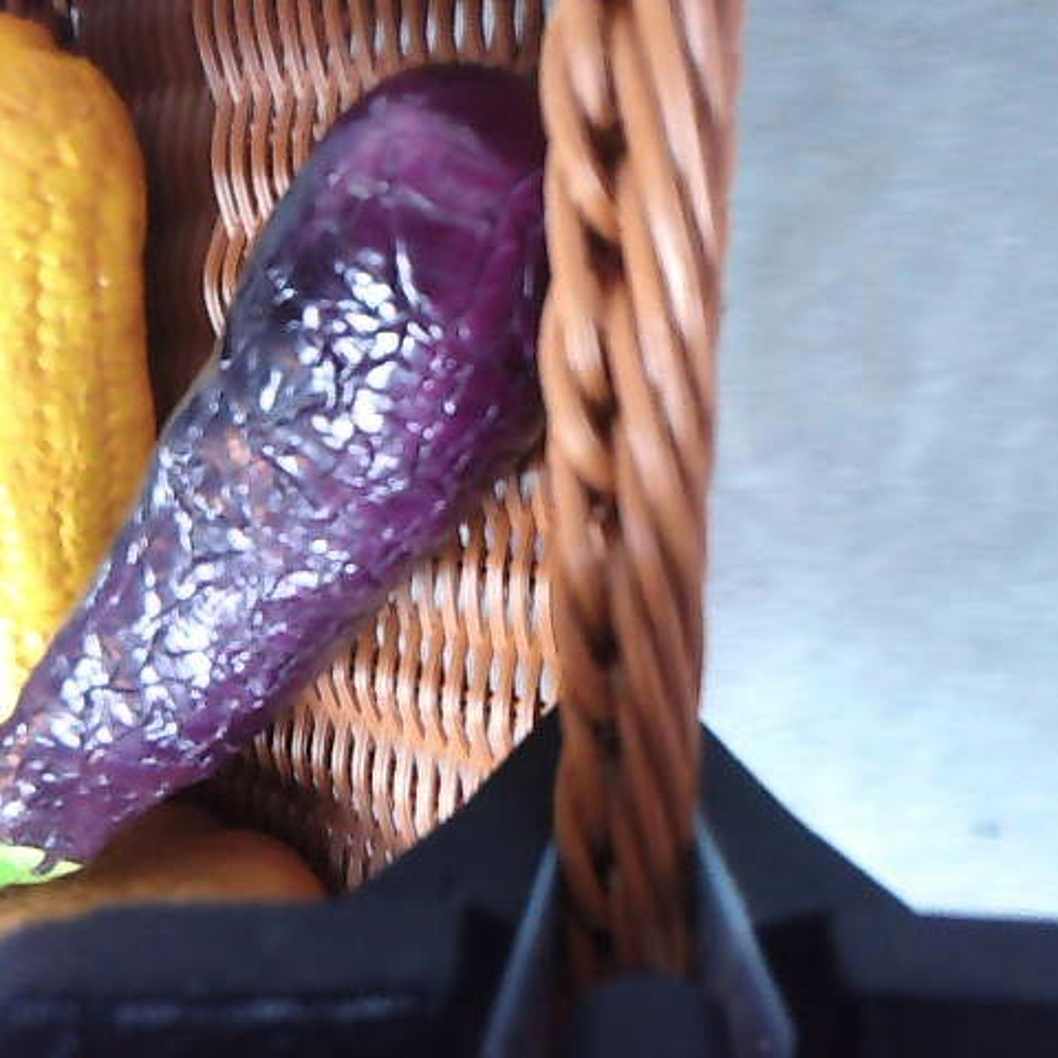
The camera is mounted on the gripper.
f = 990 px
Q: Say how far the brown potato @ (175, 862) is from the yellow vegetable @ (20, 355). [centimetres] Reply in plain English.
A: Close to 10.3 cm.
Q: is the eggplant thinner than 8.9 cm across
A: Yes.
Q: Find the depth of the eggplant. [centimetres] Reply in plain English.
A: Around 13.9 cm.
